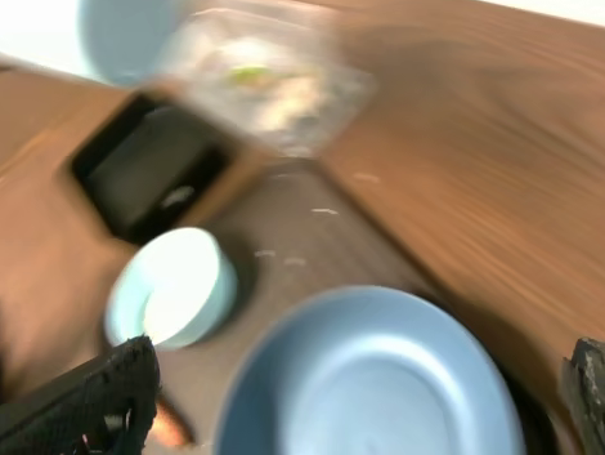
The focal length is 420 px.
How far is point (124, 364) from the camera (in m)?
0.08
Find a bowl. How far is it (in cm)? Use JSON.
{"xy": [175, 286], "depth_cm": 44.1}
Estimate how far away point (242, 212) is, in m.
0.48
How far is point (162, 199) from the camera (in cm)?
55.1
